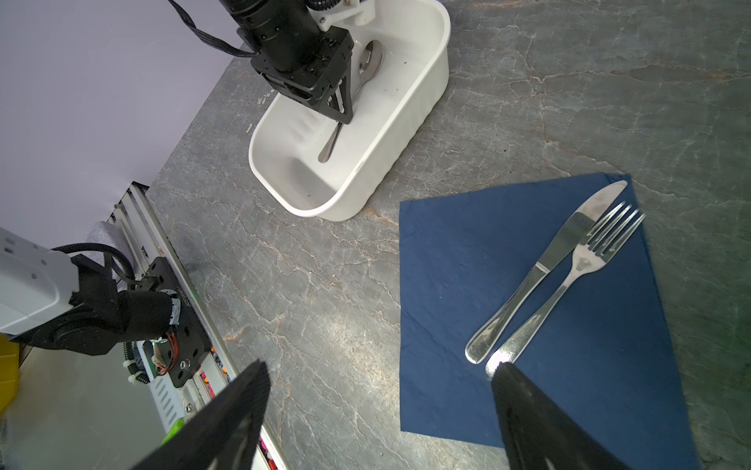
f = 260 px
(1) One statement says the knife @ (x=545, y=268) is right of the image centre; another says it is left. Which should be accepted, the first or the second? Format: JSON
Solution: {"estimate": "the first"}
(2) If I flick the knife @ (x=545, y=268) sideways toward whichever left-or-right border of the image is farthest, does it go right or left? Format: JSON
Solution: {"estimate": "left"}
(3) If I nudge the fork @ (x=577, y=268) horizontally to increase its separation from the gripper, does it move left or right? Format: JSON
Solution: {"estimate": "right"}
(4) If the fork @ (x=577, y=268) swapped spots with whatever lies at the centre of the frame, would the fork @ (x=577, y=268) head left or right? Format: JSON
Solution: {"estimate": "left"}
